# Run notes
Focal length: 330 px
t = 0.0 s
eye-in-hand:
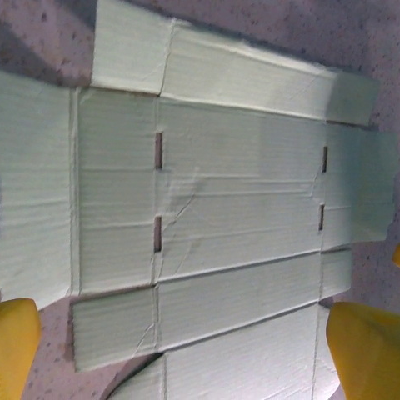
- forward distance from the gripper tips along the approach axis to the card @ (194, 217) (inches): 3.9
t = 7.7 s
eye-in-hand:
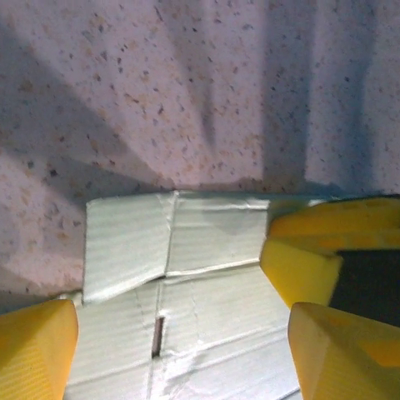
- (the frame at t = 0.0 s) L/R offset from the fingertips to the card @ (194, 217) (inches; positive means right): 0.3
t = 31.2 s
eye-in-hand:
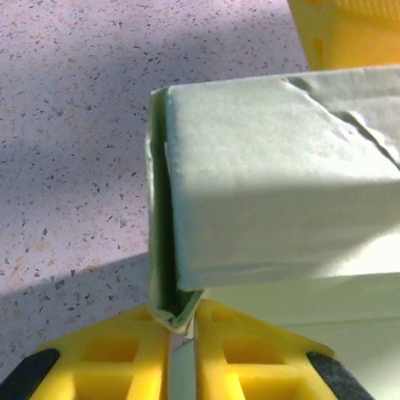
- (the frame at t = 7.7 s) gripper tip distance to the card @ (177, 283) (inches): 1.9
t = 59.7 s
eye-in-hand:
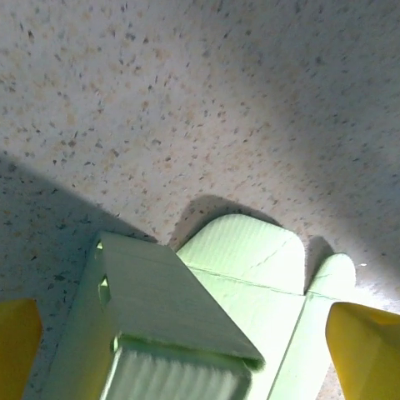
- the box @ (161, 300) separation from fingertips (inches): 0.4
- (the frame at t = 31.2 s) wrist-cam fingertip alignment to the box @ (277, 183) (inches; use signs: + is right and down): [0.6, -2.0]
